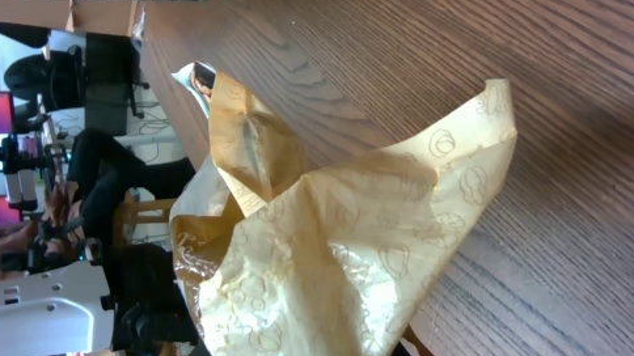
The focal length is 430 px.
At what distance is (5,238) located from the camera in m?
1.884

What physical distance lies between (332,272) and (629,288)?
0.186 metres

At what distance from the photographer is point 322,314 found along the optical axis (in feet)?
0.243

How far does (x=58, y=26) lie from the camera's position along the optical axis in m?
0.743

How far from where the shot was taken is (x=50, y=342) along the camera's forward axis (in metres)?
0.339

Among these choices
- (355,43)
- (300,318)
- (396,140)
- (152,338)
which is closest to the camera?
(300,318)

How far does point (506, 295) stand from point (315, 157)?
199 mm

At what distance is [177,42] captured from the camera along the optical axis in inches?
25.84

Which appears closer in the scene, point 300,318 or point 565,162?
point 300,318

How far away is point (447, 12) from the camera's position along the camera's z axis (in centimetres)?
26.2

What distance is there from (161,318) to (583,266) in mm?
324

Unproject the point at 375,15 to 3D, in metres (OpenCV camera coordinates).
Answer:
(0.042, -0.119, 0.311)

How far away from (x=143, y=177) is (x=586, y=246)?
2.218 m

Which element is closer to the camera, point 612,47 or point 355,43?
point 612,47

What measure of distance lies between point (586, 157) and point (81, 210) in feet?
7.225

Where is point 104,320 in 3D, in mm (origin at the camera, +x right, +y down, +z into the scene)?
(-178, 119, 349)

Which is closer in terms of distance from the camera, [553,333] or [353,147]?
[553,333]

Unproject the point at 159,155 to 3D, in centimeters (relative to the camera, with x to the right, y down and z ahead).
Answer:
(-104.4, -15.0, 279.9)

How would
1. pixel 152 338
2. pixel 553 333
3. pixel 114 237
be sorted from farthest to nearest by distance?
pixel 114 237 → pixel 152 338 → pixel 553 333

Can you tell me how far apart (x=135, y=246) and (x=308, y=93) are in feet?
0.702

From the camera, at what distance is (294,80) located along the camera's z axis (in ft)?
1.324

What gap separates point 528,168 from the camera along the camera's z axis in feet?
0.750

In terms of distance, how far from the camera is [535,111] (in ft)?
0.733
